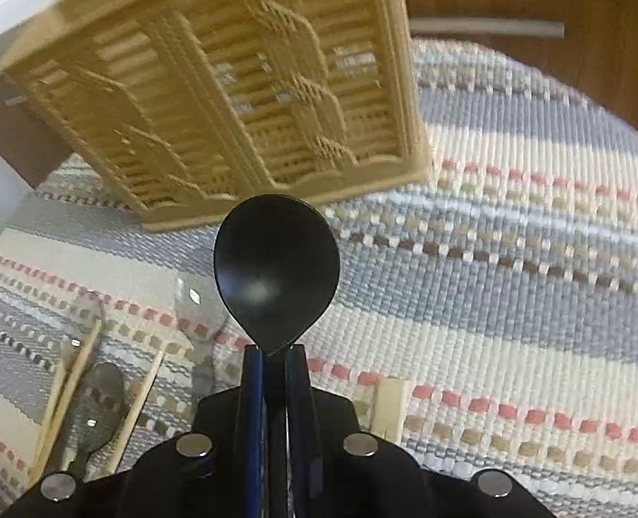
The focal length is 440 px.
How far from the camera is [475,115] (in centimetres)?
25.1

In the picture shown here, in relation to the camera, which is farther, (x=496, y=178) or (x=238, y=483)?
(x=496, y=178)

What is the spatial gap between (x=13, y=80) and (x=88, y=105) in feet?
0.140

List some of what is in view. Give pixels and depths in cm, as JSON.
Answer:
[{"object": "black spoon", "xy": [277, 273], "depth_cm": 12.2}, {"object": "woven basket", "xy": [249, 81], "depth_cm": 17.2}]

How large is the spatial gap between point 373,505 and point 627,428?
15.7cm

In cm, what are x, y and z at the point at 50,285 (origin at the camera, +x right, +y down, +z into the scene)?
(-19.7, 2.0, 27.5)

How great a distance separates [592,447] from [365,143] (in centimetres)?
18.1

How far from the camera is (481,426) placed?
168 mm

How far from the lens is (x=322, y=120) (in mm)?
197

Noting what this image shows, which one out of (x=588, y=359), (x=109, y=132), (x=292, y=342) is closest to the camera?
(x=292, y=342)

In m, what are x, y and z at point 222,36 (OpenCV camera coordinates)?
(-0.036, -0.088, 0.152)

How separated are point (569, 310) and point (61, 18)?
0.309 meters

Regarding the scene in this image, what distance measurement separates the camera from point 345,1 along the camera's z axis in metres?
0.144

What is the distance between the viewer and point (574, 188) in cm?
20.9

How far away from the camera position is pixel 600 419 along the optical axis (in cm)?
15.3

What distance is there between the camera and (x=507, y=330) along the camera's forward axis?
18.5 cm

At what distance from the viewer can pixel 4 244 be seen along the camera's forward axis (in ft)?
1.051

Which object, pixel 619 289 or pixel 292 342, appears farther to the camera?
pixel 619 289
